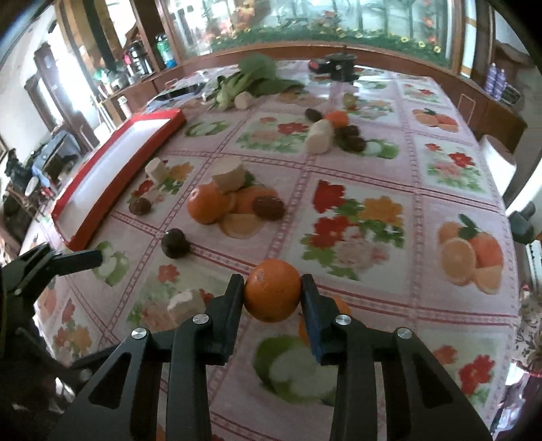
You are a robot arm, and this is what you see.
Sweeping across the picture rightward, which of the lone dark fruit at (175, 243) or the dark round fruit at (269, 207) gets touched last?
The dark round fruit.
Is the dark round fruit at (269, 207) the wrong answer to 'which is more to the left in this image, the dark round fruit at (269, 207) or the lone dark fruit at (175, 243)?'
Yes.
